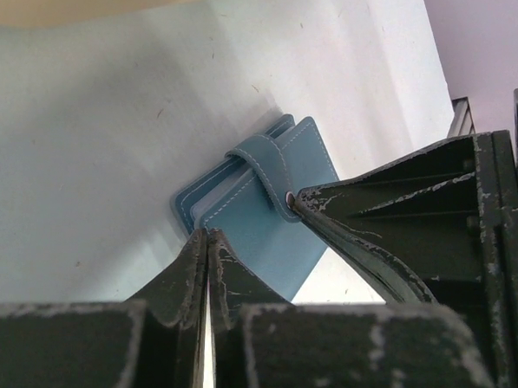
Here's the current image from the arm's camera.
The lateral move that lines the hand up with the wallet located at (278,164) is 33 mm to the right.
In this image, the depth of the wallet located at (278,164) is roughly 176 mm.
